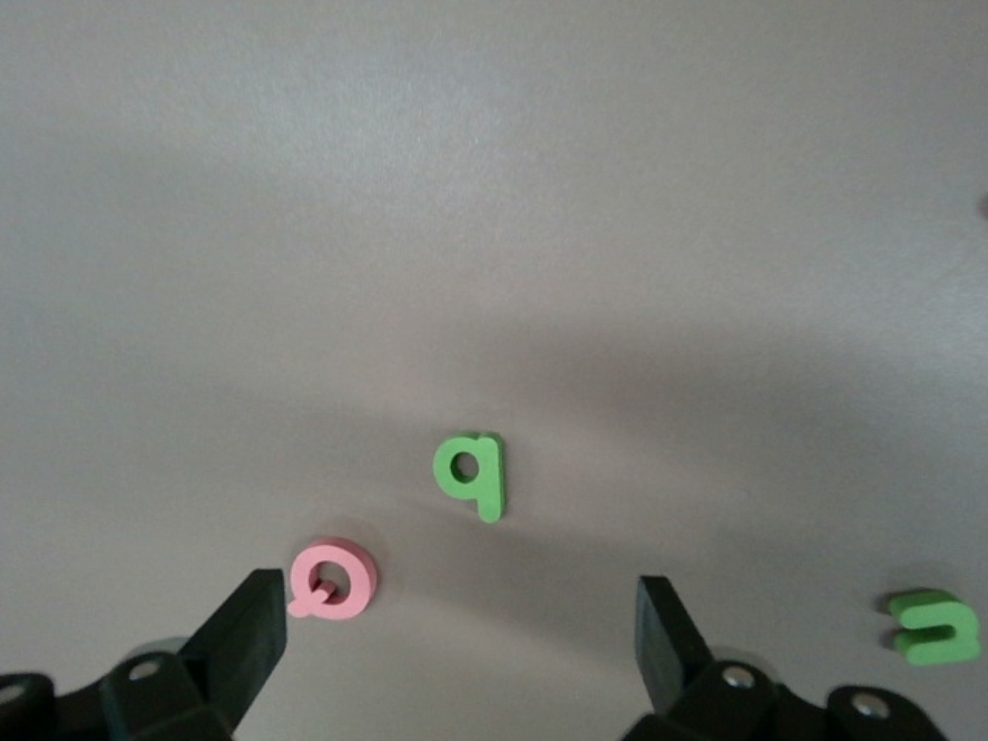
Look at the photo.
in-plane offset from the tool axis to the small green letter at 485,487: 0.5 centimetres right, then 1.7 centimetres up
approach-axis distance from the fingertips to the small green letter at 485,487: 5.7 centimetres
